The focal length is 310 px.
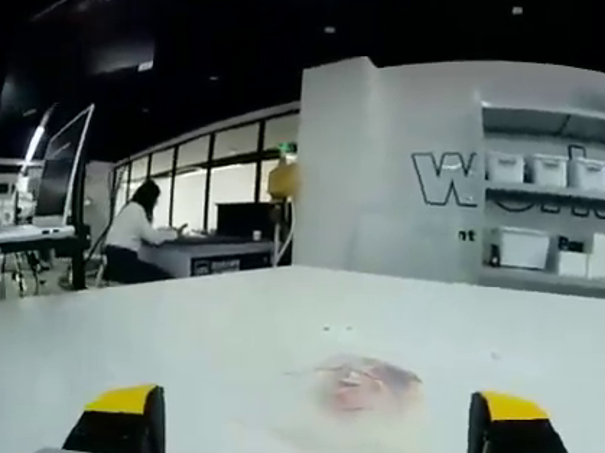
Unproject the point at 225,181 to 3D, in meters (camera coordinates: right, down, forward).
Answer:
(-1.073, -0.650, 4.205)

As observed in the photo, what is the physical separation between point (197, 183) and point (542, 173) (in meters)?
4.343

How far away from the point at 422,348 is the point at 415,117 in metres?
2.719

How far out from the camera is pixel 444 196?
2.509m

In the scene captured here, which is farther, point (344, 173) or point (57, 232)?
point (344, 173)

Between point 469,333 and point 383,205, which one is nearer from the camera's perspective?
point 469,333

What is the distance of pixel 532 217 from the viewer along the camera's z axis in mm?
2079

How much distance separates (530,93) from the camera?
6.641ft

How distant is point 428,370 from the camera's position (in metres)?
0.283

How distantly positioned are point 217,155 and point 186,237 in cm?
224.5

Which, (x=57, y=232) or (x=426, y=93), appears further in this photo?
(x=426, y=93)

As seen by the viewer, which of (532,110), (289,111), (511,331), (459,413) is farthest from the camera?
(289,111)

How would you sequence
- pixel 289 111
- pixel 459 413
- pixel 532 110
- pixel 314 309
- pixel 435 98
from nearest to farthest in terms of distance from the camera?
pixel 459 413 → pixel 314 309 → pixel 532 110 → pixel 435 98 → pixel 289 111

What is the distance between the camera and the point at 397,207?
269.9cm

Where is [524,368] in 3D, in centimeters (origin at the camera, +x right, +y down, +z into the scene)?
(25.8, 15.8, 25.7)

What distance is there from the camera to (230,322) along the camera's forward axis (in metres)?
0.435

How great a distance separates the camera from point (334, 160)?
109.27 inches

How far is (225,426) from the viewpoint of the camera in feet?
0.599

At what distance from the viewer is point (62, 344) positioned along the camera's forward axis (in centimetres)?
26.5

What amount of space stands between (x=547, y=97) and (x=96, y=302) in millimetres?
3262

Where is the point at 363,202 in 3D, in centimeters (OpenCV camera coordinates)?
(53.1, -21.3, 265.6)

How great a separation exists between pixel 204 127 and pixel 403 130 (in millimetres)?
3092

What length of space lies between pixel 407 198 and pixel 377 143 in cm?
57.0
